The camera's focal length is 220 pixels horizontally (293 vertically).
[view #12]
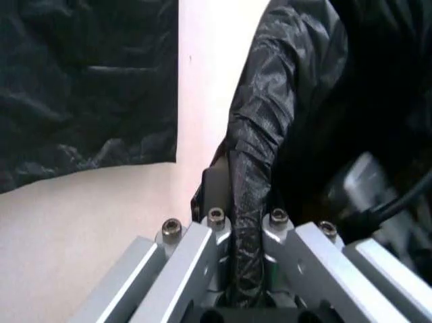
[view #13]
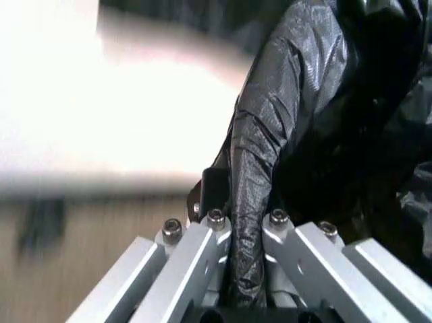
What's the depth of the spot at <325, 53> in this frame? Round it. 5 inches
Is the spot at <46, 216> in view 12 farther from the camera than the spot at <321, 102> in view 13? yes
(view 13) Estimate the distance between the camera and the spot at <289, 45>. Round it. 5 inches
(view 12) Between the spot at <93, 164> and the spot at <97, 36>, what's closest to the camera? the spot at <97, 36>
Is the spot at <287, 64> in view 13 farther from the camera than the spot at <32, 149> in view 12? no
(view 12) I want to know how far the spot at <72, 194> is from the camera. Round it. 15 inches
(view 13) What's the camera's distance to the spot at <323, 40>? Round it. 5 inches
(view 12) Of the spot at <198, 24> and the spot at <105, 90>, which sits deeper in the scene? the spot at <198, 24>
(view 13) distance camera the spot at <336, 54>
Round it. 5 inches
